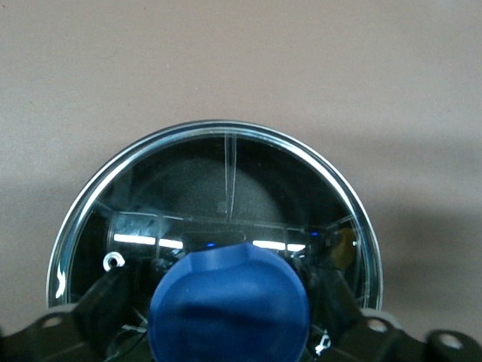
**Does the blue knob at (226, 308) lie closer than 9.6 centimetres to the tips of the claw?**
Yes

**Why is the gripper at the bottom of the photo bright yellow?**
It isn't yellow; it's black.

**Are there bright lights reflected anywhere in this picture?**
Yes, bright strips of light are reflected in the shiny surface.

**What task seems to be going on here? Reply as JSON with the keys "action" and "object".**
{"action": "grasping by the handle", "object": "round glass lid"}

